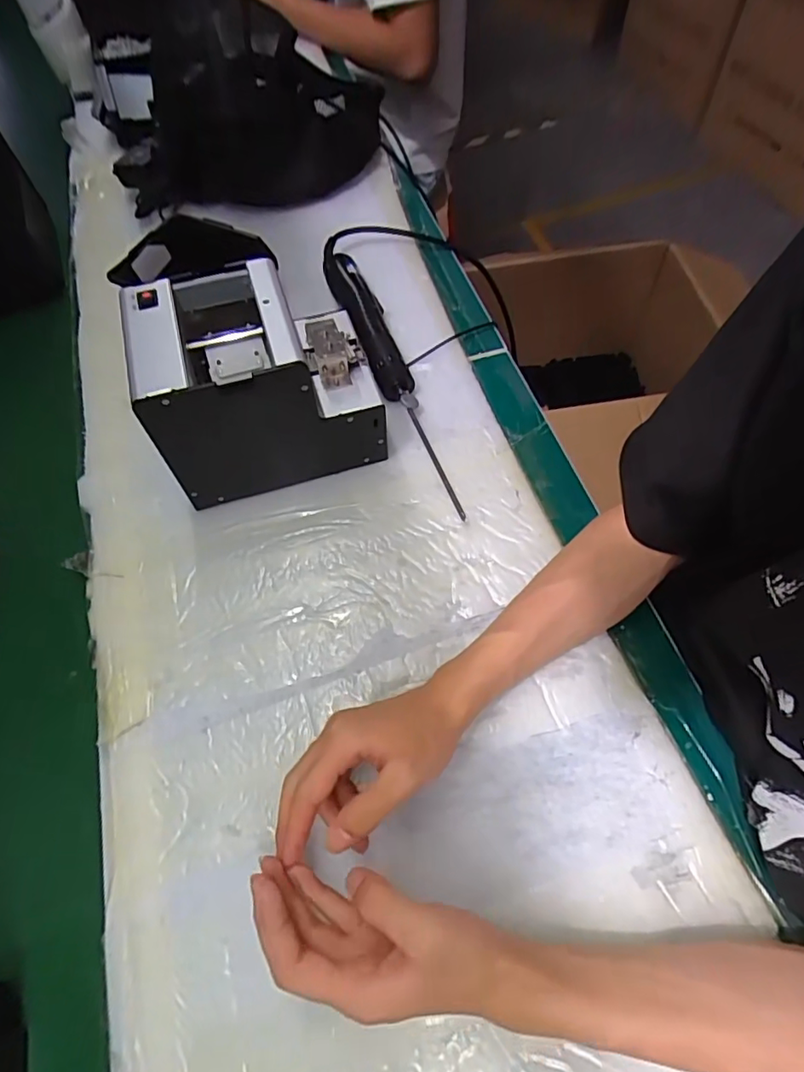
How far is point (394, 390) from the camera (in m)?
0.529
